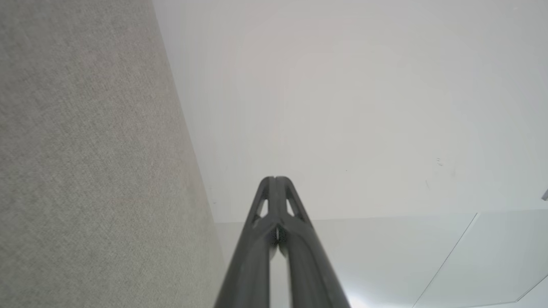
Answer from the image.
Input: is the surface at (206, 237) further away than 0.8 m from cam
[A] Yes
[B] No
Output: B
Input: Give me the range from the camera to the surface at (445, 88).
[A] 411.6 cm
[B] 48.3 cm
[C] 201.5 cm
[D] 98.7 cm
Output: B
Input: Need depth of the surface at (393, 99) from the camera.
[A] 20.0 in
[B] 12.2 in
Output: A
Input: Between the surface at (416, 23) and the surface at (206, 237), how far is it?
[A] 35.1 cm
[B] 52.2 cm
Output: B
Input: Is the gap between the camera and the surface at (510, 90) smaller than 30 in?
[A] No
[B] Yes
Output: B
